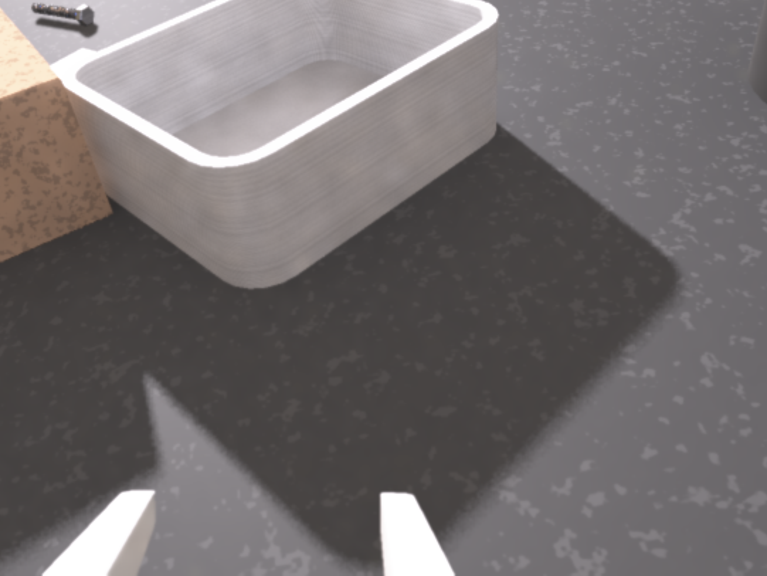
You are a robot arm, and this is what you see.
lateral correction for the bolt = left
Tool tip up/down in camera frame to the tray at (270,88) = up
the point at (735,345) L-R distance from jaws (centimetres) = 10.9 to the right
lateral and vertical TCP move to the point at (457,64) (centimetres) = 4.9 to the right, 7.2 up
the point at (454,389) from gripper fingertips (centimetres) = 8.2
vertical end effector jog to the bolt in wrist frame (centimetres) = 10.5 up
the tray distance along gripper axis (centimetres) = 21.7
TCP approach offset of the point at (735,345) (centimetres) = 7.3
